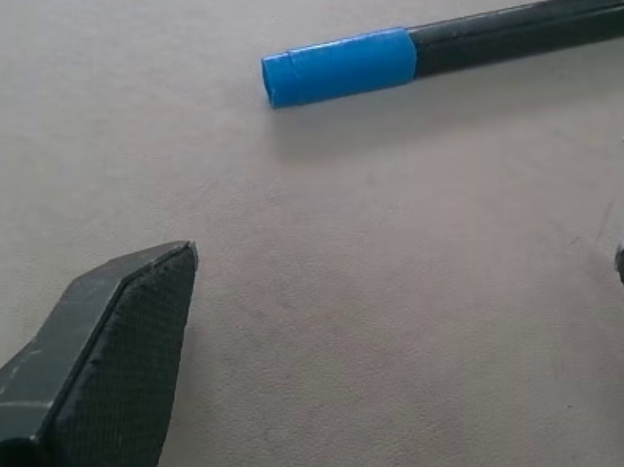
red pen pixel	no red pen visible
